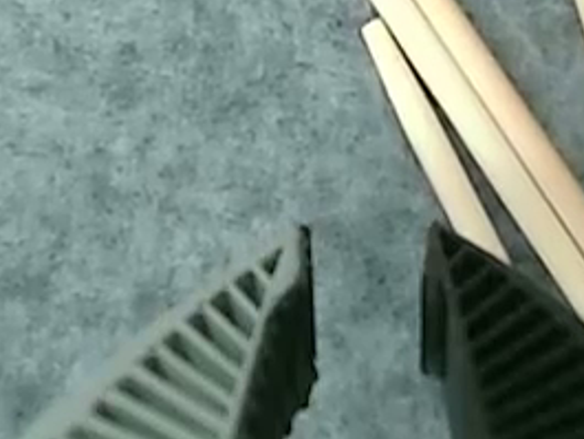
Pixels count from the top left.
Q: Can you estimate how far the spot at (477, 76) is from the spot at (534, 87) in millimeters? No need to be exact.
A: 10
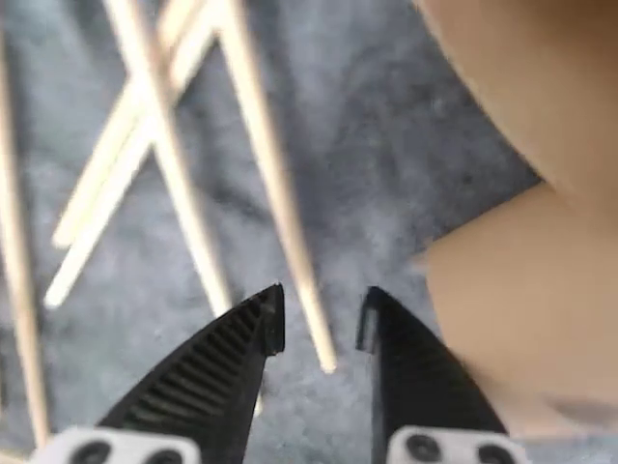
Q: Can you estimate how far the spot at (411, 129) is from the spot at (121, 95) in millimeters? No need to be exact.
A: 73
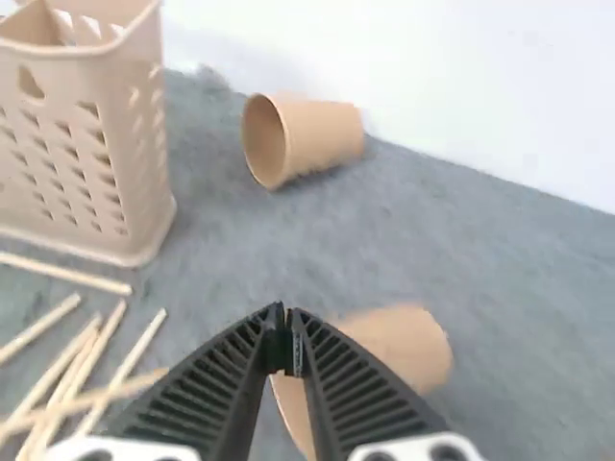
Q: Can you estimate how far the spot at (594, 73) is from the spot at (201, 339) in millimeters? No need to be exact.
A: 391
